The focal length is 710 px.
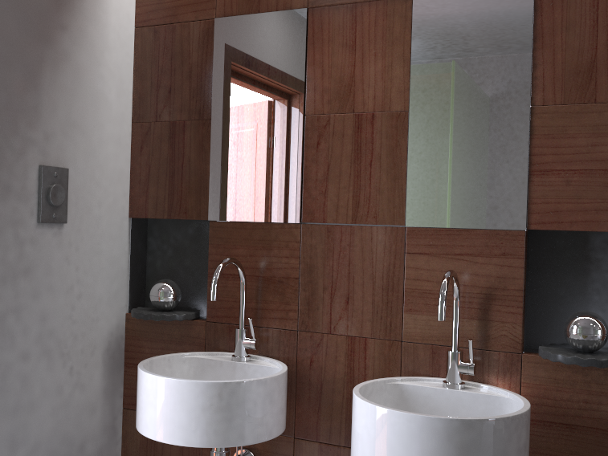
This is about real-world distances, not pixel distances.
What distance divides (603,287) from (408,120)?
675 mm

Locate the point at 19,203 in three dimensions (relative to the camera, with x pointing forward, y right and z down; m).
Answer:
(1.92, -0.78, -0.07)

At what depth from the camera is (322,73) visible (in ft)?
6.83

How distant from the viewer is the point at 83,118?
7.03 ft

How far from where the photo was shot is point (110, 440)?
2.31 meters

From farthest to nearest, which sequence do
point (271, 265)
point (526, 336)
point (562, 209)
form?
point (271, 265) → point (526, 336) → point (562, 209)

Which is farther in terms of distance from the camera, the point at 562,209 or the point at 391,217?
the point at 391,217

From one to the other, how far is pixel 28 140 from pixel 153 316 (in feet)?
2.12

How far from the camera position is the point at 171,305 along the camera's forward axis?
7.38 ft

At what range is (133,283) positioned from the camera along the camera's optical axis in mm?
2393

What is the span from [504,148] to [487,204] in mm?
150

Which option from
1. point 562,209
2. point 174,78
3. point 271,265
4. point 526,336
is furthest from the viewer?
point 174,78

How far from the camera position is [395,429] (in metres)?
1.56

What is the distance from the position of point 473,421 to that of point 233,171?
1.06 metres

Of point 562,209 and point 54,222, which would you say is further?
point 54,222

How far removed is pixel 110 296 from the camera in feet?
7.49

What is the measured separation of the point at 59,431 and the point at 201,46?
125 centimetres

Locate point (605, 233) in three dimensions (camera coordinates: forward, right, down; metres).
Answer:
(1.88, 0.79, 0.01)

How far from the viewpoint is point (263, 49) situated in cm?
216

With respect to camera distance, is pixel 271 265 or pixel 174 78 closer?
pixel 271 265

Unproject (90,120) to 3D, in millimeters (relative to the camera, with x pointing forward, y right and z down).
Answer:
(2170, -658, -330)

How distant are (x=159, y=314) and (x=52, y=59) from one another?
0.82 metres

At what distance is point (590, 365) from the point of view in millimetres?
1689
